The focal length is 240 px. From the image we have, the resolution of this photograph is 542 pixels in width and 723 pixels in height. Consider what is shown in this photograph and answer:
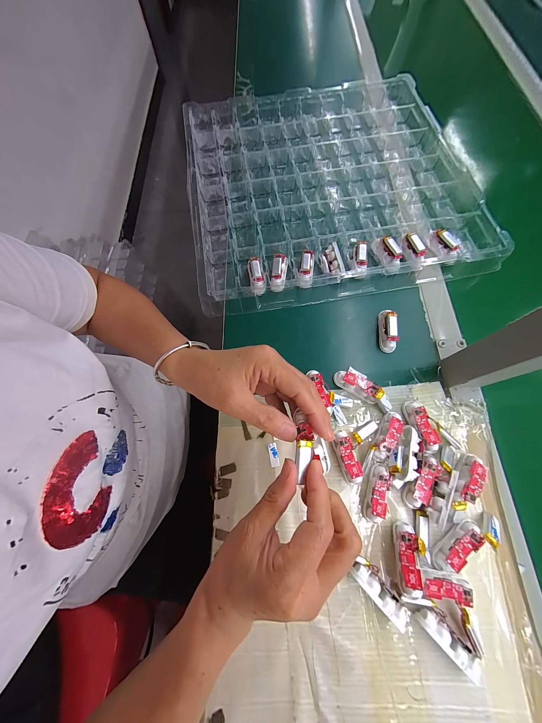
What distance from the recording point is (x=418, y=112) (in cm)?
45.6

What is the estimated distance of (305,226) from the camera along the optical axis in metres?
0.403

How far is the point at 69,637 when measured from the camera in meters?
0.460

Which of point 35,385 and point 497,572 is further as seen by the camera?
point 497,572

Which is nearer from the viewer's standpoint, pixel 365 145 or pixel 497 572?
pixel 497 572

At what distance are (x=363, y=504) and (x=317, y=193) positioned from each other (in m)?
0.509

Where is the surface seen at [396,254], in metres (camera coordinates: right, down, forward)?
(0.189, -0.161, 0.359)

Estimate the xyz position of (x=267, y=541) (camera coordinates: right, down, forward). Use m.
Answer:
(-0.003, 0.132, 0.175)

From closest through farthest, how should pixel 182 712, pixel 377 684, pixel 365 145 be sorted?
pixel 182 712 → pixel 377 684 → pixel 365 145

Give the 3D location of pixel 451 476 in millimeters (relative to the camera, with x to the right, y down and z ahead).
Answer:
(197, 126, 260)

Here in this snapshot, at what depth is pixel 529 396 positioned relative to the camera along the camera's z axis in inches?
21.09

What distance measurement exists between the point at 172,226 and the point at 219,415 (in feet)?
4.889

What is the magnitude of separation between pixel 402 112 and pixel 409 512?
2.318ft

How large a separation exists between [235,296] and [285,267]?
9.4cm

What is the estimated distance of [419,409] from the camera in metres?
0.289

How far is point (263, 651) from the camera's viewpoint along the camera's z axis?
233mm

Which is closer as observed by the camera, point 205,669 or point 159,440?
point 205,669

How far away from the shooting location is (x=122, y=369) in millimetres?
393

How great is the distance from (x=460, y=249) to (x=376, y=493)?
369 millimetres

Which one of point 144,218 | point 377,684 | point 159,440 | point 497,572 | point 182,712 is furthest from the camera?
point 144,218

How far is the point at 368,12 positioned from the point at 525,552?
2.135 meters

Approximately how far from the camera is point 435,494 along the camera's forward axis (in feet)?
0.860

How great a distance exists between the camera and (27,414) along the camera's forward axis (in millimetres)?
187
